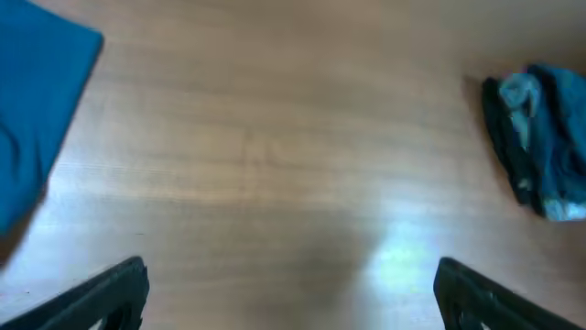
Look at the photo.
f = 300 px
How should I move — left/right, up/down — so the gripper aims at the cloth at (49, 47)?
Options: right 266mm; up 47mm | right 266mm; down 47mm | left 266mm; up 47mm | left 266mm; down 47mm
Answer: left 266mm; up 47mm
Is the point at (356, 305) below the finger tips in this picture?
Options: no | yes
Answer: yes
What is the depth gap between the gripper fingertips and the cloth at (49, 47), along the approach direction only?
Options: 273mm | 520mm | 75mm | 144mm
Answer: 273mm
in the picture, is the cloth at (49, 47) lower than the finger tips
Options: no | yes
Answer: no
